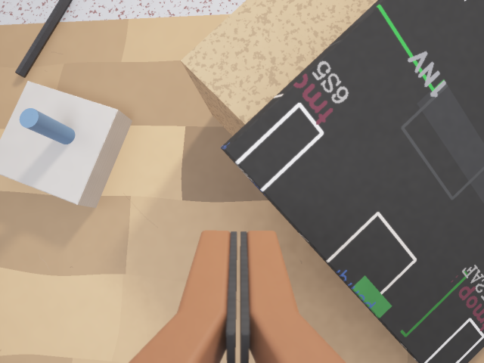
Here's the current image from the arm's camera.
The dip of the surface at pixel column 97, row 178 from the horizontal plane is 90°.
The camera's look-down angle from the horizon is 77°.
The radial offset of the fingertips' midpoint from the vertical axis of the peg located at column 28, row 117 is 5.4 in.
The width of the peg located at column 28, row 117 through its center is 0.4 in.
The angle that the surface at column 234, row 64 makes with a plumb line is 90°.
